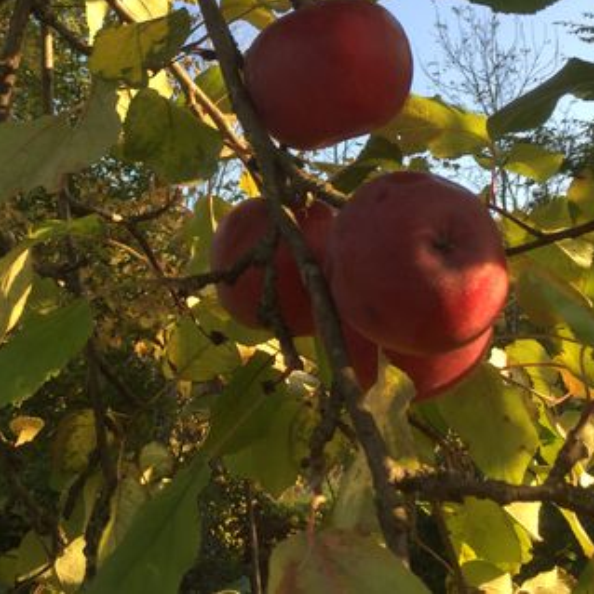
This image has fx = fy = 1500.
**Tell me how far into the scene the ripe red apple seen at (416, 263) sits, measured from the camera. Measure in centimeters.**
54.9 centimeters

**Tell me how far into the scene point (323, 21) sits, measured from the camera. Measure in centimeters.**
64.1 centimeters

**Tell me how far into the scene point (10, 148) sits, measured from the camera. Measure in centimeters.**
63.9 centimeters

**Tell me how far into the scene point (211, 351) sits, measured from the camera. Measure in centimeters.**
83.5 centimeters

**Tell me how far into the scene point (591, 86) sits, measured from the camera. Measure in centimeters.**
58.7 centimeters

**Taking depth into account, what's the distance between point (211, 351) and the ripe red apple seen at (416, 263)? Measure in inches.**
11.9 inches

